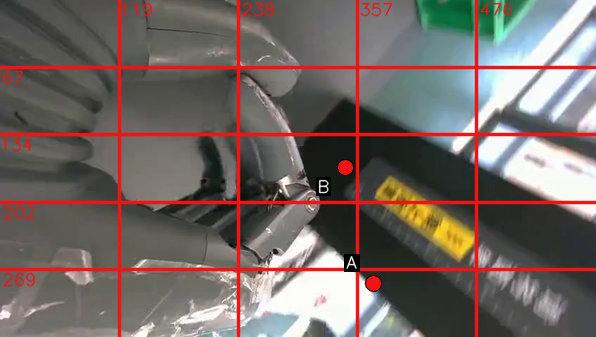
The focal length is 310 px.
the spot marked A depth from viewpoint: 26.7 cm
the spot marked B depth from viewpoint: 34.9 cm
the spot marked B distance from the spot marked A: 13.3 cm
